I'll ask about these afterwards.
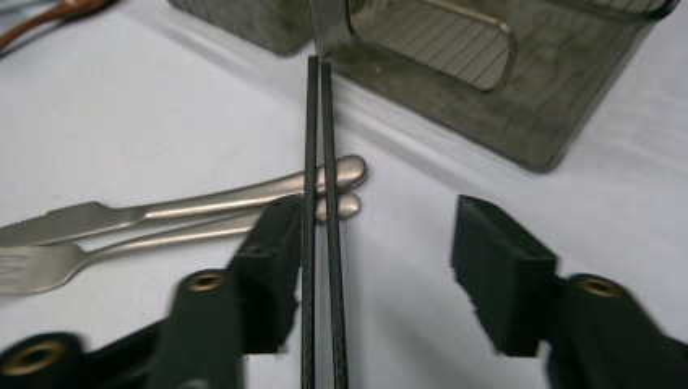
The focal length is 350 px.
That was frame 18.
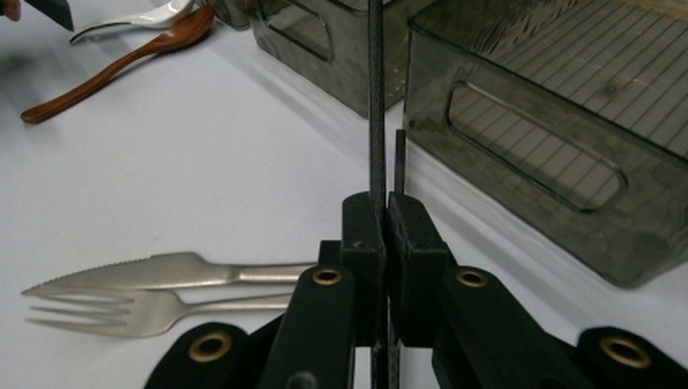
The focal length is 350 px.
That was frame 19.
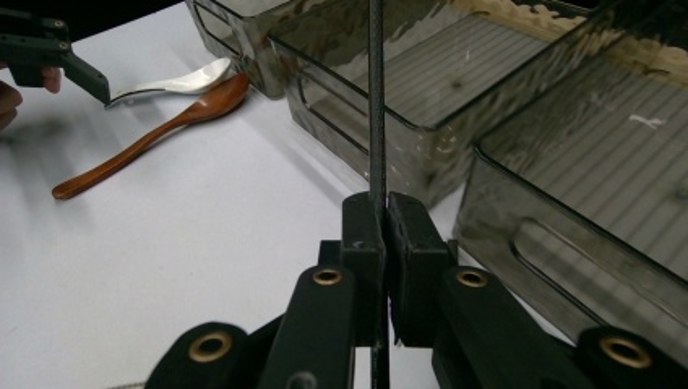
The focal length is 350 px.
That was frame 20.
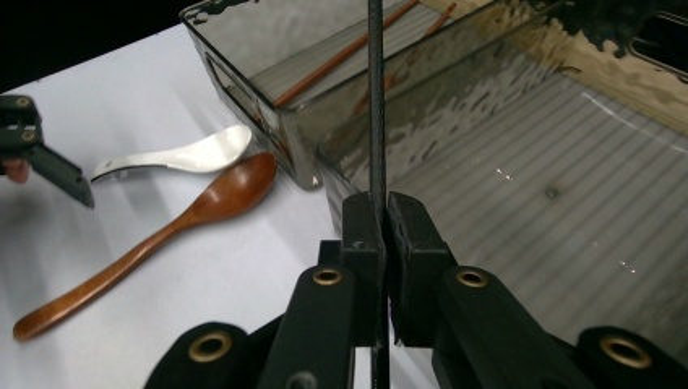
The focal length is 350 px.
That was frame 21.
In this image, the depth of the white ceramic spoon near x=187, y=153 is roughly 270 millimetres.
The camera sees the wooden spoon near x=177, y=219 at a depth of 234 millimetres.
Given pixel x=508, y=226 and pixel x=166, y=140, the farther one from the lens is pixel x=166, y=140.
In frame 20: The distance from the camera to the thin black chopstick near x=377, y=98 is 115 millimetres.
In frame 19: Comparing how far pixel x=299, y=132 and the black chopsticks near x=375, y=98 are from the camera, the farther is pixel x=299, y=132.
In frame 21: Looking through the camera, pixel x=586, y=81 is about 289 millimetres away.
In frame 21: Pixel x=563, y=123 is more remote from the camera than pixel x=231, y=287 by 51 millimetres.
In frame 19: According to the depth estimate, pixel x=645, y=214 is 133 millimetres from the camera.
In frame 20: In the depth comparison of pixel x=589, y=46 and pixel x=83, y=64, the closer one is pixel x=589, y=46.
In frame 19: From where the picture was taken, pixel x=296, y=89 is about 271 millimetres away.
